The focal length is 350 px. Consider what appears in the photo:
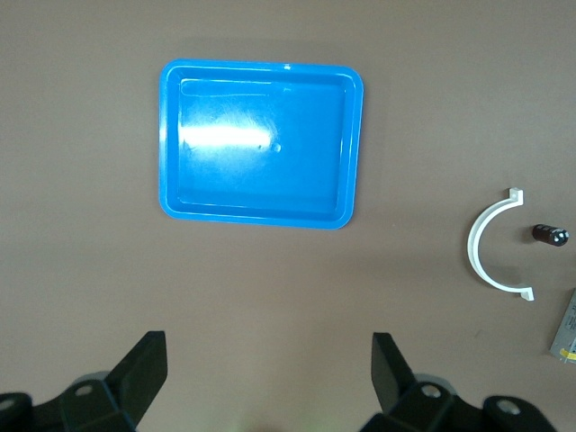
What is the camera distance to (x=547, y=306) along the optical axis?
0.623 meters

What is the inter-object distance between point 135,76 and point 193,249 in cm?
31.7

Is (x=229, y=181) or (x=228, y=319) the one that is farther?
(x=228, y=319)

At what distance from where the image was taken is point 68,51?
0.596m

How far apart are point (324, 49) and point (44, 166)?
53.9 cm

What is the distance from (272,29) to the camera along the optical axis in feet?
1.888

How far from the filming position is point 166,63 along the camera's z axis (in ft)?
1.942

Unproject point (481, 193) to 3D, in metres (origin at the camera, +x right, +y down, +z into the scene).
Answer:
(0.330, -0.045, 0.599)

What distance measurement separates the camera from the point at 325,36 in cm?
57.3

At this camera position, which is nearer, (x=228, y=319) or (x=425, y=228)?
(x=425, y=228)

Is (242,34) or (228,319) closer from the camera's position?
(242,34)

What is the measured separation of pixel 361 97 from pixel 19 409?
0.561m

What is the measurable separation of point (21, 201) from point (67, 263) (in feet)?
0.463

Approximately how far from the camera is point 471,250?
596 millimetres

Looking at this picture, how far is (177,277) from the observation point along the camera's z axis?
0.649 metres

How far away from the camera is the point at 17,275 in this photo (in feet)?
2.175

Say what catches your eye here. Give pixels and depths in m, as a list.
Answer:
- blue tray [262, 143]: 0.604 m

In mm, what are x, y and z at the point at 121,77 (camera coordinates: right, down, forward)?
(-294, -246, 599)
